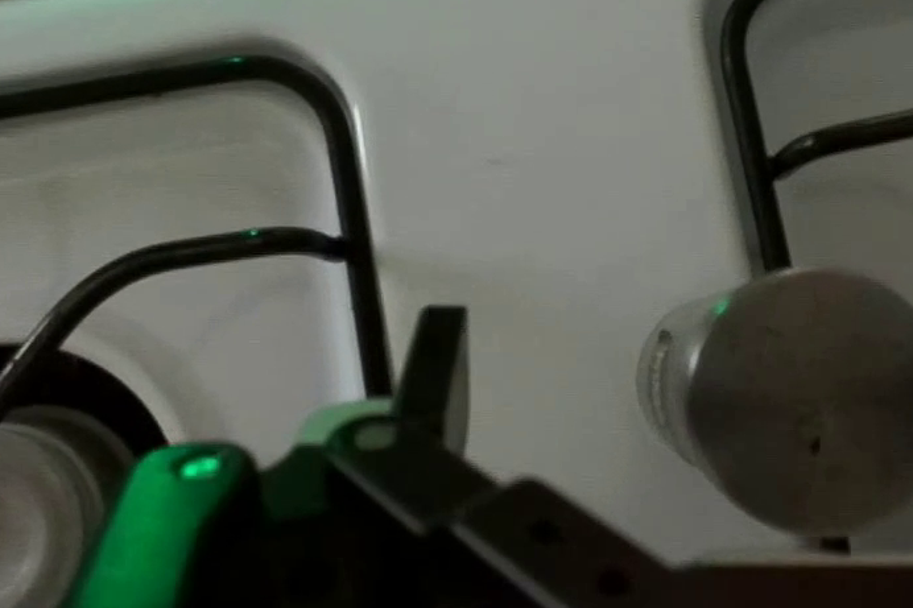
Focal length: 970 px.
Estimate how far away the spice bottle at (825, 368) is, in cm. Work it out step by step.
Real size ≈ 4.3 cm
Opposite edges: (718, 488), (894, 292)
Size in the image = √((894 - 718)² + (488 - 292)²) = 263 px
Depth = focal length × real size / size in the image = 970 × 4.3 / 263 = 15.9 cm
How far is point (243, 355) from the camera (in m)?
0.28
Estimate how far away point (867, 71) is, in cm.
27.6
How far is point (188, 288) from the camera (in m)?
0.28
